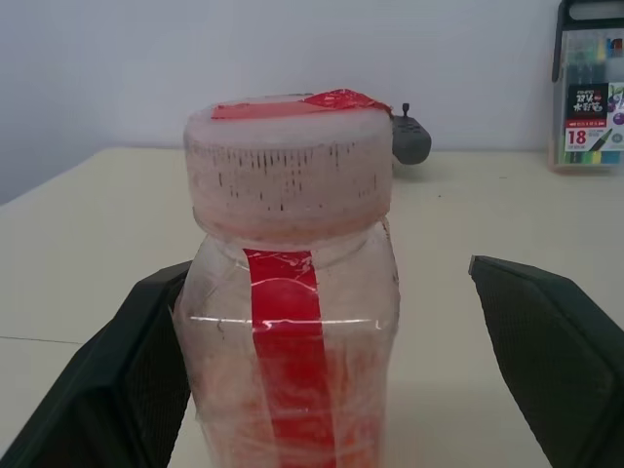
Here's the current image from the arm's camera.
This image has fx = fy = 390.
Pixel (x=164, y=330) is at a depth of 0.07 meters.
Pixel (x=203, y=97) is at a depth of 0.53 meters.
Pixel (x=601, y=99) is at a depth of 0.42 meters.
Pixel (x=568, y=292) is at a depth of 0.07 meters.
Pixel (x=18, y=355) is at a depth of 0.23 meters.
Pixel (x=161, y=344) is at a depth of 0.07 meters.
